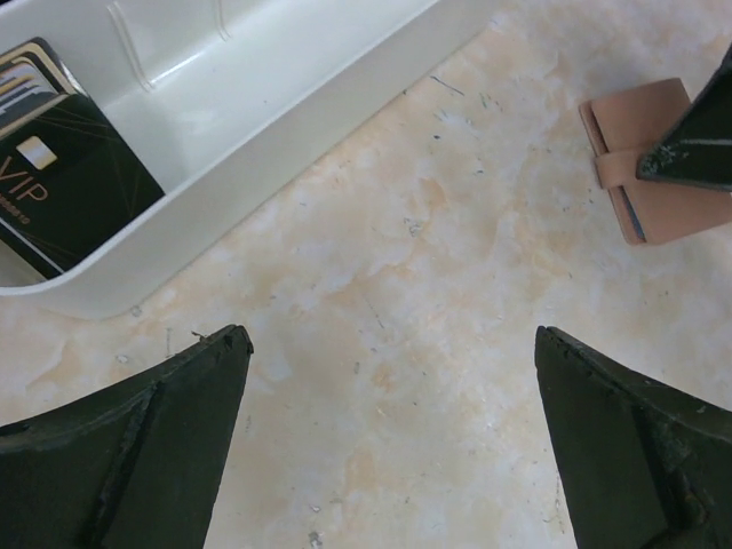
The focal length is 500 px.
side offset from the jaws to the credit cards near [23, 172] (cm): left 14.6
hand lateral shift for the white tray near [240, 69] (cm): left 8.8
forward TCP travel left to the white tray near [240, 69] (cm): 19.7
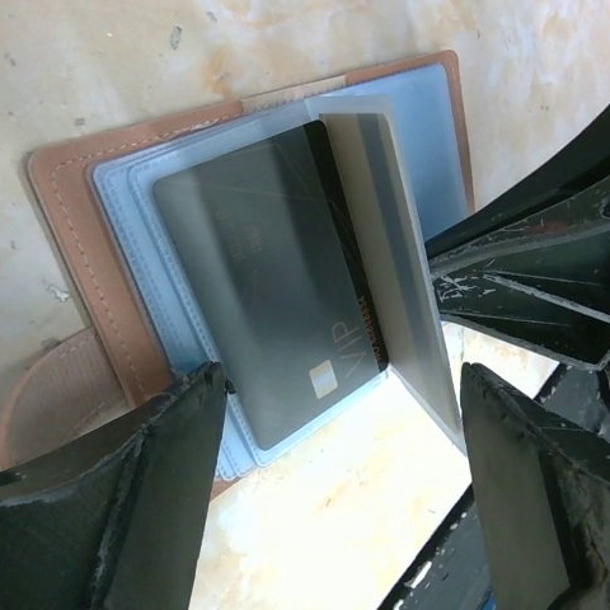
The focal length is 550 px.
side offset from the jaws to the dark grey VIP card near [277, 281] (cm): left 1.9
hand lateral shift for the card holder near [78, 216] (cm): left 6.2
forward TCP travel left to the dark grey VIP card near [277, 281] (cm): 2.9
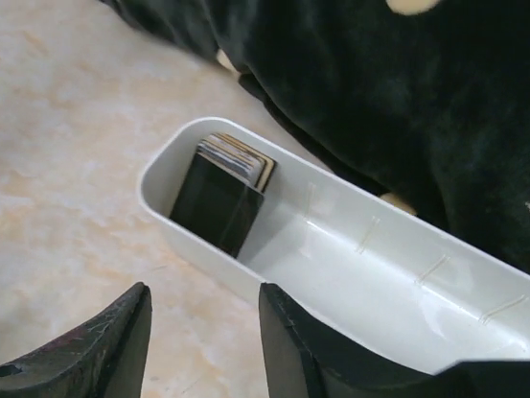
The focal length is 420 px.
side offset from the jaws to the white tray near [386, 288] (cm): right 14.7
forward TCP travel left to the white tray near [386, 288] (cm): 10.9
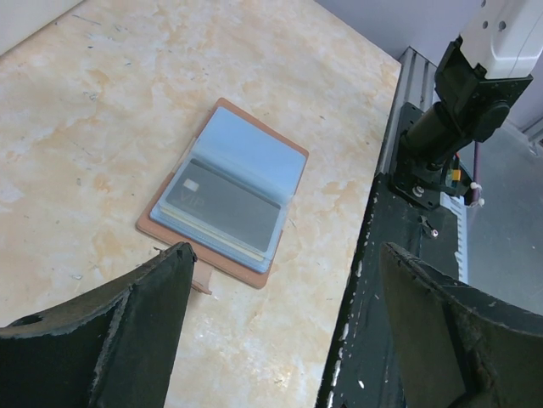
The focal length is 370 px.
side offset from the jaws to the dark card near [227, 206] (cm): left 4.6
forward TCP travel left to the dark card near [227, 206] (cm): 10.5
